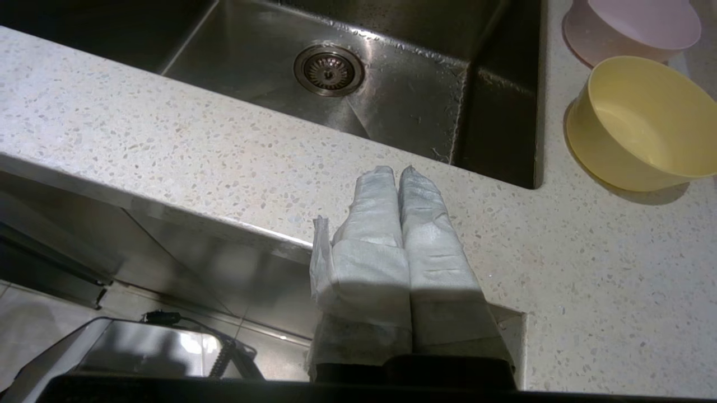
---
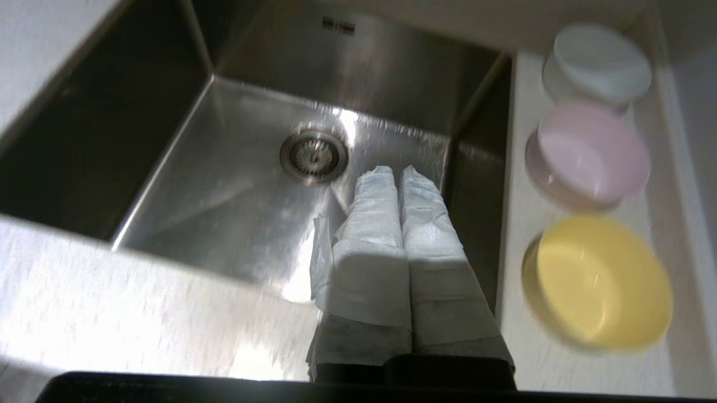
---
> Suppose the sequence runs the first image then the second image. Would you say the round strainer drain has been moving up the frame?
no
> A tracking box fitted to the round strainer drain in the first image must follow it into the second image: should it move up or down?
down
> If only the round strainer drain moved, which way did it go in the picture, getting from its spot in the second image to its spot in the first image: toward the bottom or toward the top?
toward the top
